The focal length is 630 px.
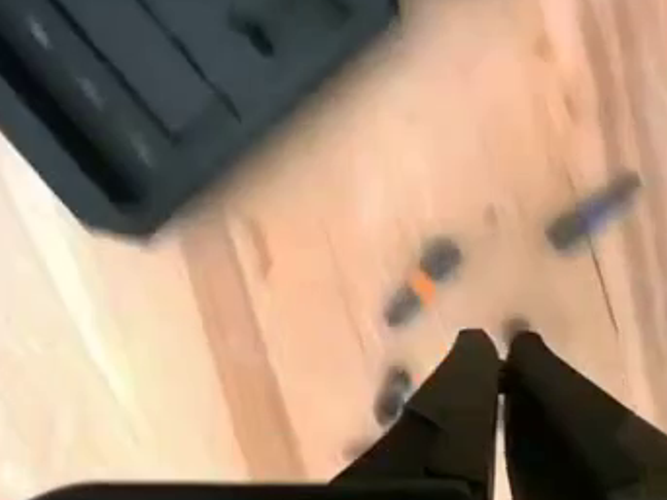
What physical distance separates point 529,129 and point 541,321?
4.6 cm

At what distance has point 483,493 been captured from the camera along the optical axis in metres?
0.057

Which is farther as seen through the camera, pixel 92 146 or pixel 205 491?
pixel 92 146

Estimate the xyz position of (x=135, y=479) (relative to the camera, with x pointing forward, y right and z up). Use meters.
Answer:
(0.177, -0.053, -0.062)

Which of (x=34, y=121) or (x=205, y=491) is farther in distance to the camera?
(x=34, y=121)

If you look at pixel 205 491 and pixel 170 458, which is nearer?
pixel 205 491

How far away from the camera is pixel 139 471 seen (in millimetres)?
177

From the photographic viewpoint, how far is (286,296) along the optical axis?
0.525 ft

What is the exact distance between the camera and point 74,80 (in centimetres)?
15.4

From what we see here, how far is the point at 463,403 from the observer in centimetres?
7.5

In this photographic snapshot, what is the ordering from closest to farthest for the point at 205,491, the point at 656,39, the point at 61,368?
1. the point at 205,491
2. the point at 656,39
3. the point at 61,368

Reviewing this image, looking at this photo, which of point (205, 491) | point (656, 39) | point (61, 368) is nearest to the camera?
point (205, 491)

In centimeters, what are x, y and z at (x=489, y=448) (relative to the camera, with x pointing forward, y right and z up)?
(6.5, 1.7, -2.1)

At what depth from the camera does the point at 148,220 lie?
0.508 feet

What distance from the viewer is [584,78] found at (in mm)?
136

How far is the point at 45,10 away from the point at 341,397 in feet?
0.371

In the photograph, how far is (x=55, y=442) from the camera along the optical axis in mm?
181

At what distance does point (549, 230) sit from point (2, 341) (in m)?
0.145

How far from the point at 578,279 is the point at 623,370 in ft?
0.083

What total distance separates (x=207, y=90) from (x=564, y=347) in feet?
0.335

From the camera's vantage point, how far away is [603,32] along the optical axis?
0.134 metres

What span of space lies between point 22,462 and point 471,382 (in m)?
0.151

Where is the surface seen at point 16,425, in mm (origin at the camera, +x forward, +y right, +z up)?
(183, -85, -48)
